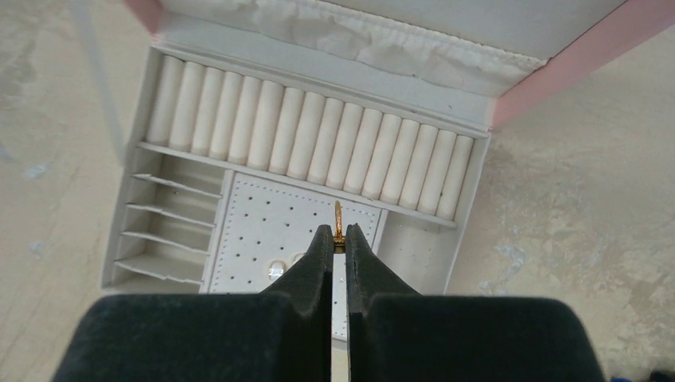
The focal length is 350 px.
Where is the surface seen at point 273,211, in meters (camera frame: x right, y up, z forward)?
(-0.048, -0.010, 0.233)

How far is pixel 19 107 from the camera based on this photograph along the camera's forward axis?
0.293m

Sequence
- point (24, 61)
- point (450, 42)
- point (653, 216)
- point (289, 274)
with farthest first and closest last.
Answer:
1. point (653, 216)
2. point (24, 61)
3. point (450, 42)
4. point (289, 274)

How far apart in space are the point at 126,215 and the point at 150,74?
9.2 centimetres

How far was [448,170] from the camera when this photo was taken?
0.241 metres

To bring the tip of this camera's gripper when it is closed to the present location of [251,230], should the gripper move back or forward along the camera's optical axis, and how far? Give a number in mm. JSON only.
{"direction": "forward", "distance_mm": 84}

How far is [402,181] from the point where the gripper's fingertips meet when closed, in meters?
0.102

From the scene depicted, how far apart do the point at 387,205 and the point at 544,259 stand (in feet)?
0.612

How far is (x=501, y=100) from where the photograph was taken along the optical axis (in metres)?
0.216

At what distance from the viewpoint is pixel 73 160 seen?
11.75 inches

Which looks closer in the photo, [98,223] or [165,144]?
[165,144]

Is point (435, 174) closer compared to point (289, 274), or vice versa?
point (289, 274)

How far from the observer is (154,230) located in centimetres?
24.0

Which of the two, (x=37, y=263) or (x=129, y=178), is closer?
(x=129, y=178)

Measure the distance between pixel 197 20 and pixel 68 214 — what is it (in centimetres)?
21.9

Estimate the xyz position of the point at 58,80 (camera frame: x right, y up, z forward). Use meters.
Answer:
(-0.244, 0.099, 0.292)

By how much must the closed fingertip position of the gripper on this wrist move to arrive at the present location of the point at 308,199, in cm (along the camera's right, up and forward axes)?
(-2.2, 1.3, 8.3)

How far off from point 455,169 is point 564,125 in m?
0.144

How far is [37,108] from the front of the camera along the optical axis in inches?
11.55

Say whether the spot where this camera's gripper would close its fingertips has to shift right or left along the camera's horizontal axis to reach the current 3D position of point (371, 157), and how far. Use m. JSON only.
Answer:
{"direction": "right", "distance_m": 0.020}

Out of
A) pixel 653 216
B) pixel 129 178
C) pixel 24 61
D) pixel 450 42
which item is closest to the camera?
pixel 450 42

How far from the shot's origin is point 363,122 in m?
0.235

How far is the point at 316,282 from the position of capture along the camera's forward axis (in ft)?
0.281

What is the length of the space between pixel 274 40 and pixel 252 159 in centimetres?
7.7

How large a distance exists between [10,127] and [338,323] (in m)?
0.360

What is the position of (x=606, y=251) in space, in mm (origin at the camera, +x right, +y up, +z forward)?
(244, -51, 318)

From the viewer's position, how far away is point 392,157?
9.41 inches
